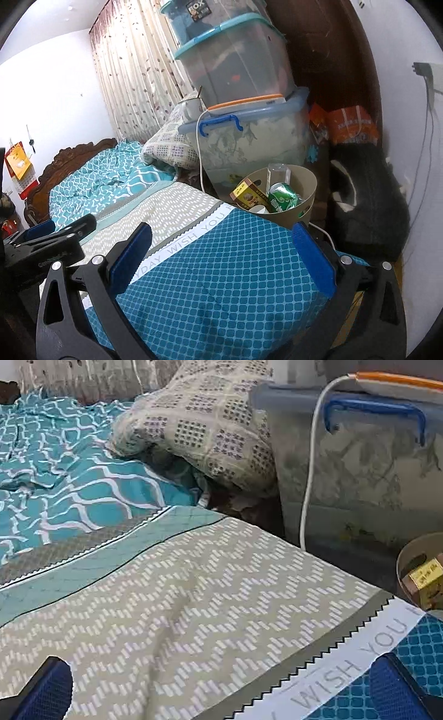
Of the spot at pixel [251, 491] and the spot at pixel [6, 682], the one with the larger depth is the spot at pixel [251, 491].
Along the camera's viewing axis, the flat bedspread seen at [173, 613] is 0.40 meters out.
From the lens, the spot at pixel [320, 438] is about 0.56 meters away.
